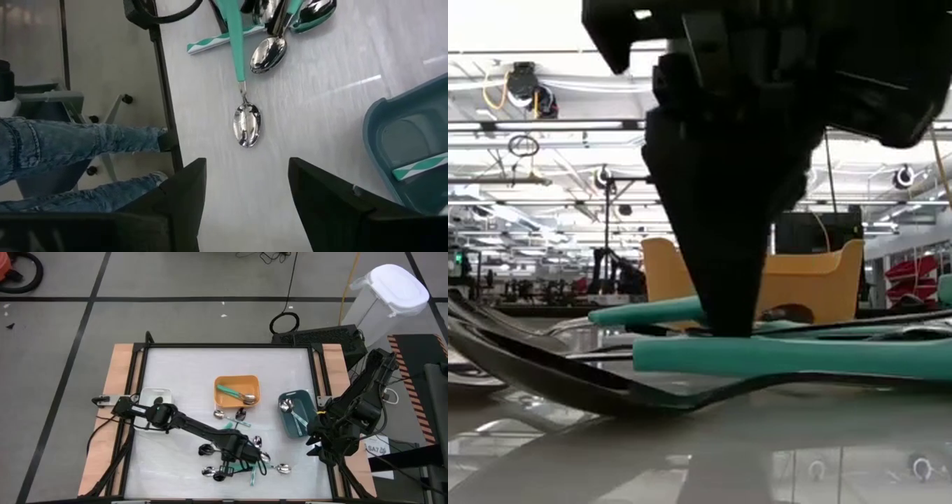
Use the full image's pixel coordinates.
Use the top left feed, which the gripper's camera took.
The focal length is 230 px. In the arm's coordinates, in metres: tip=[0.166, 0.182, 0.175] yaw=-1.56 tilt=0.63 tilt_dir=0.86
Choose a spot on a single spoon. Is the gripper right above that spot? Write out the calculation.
Single spoon: at (246, 126)
Where the gripper would land: (307, 148)
Offset right in the picture ≈ -0.071 m
Offset up in the picture ≈ 0.029 m
Picture right, in the arm's axes = (cos(yaw), sin(yaw)) = (cos(-1.56), sin(-1.56)) = (0.011, -1.000)
Picture up, in the arm's axes = (-sin(yaw), cos(yaw)) = (1.000, 0.011)
Move = offset right × picture right + offset up × picture up = -0.071 × (0.011, -1.000) + 0.029 × (1.000, 0.011) = (0.028, 0.071) m
Target = tip + move = (0.166, 0.182) + (0.028, 0.071) = (0.194, 0.253) m
Distance to move = √(0.028² + 0.071²) = 0.076 m
Lined up (within 0.02 m)? 0.076 ≥ 0.02, so no
